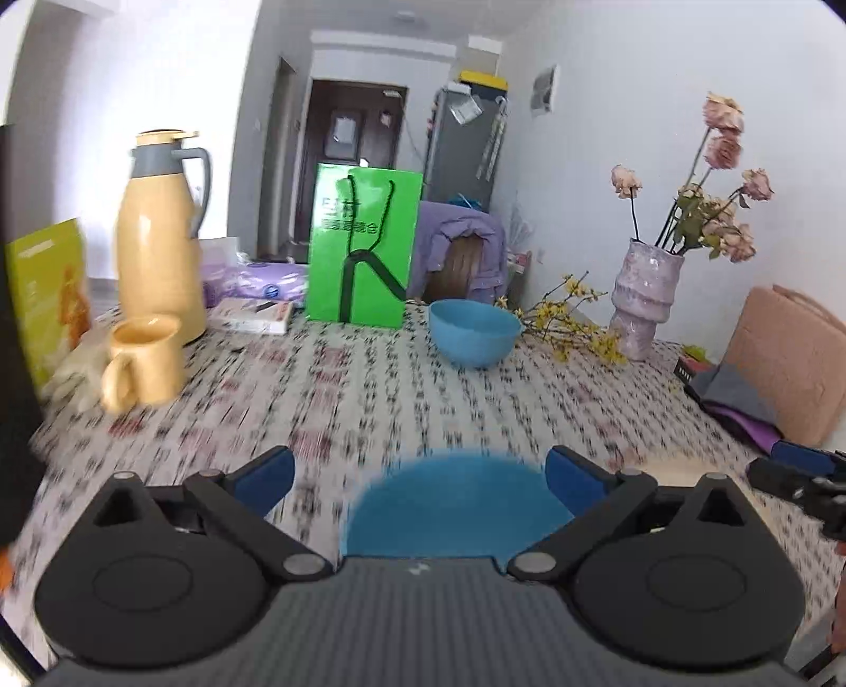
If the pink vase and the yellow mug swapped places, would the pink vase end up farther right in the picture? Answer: no
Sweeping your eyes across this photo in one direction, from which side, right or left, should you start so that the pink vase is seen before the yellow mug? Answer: right
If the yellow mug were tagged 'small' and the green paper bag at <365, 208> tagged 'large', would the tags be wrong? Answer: no
